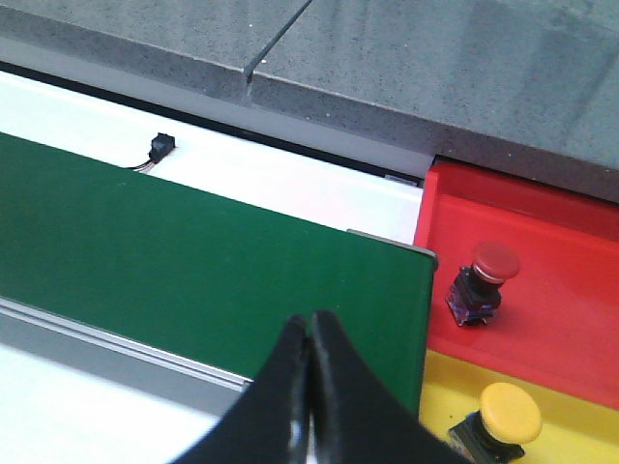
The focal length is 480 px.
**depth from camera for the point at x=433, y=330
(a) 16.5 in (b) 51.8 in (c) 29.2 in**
a

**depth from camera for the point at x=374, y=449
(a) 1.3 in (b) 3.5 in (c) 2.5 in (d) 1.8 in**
c

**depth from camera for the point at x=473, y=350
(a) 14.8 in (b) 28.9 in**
a

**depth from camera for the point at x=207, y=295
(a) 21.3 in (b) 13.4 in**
b

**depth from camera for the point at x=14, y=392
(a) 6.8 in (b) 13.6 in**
b

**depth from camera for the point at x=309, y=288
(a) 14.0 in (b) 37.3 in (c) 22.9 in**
a

